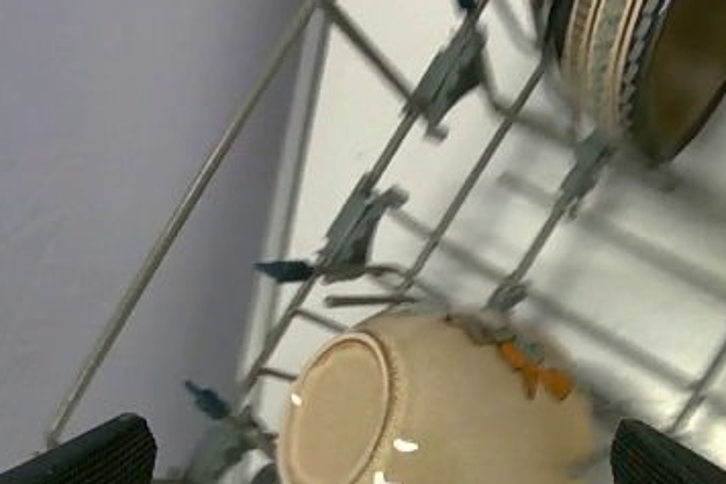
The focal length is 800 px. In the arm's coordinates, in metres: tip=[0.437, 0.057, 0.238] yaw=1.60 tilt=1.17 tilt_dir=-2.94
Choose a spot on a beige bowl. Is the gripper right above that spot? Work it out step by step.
Beige bowl: at (445, 468)
Where the gripper would land: (514, 480)
Gap right in the image ≈ -0.019 m
Gap up in the image ≈ 0.004 m
Image right, in the arm's axes = (cos(yaw), sin(yaw)) = (cos(1.60), sin(1.60)) = (-0.029, 1.000)
Image up, in the arm's axes = (-sin(yaw), cos(yaw)) = (-1.000, -0.029)
Move = gap right × image right + gap up × image up = -0.019 × (-0.029, 1.000) + 0.004 × (-1.000, -0.029) = (-0.003, -0.019) m
Goal = tip + move = (0.437, 0.057) + (-0.003, -0.019) = (0.434, 0.038) m
Distance to move = √((-0.003)² + (-0.019)²) = 0.019 m
Lined up (within 0.02 m)? 0.019 < 0.02, so yes
